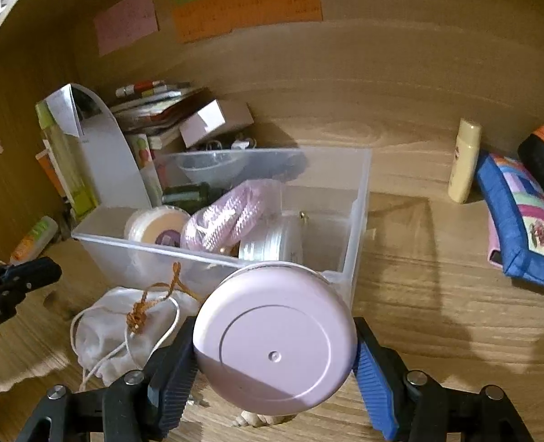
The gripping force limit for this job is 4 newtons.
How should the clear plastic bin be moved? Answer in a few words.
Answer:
Keep it level and upright.
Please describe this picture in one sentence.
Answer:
A black gripper is at a round pale pink object in front of a clear plastic bin of assorted items on a cluttered wooden desk.
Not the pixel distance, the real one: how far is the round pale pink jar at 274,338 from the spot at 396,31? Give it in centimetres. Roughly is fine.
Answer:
Approximately 34 cm.
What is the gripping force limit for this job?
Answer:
The gripping force limit is 4 newtons.
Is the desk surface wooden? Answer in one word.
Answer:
Yes
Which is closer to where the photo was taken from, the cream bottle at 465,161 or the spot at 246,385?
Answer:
The spot at 246,385.
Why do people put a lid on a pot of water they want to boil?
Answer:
A lid keeps the heat in, so the water boils faster.
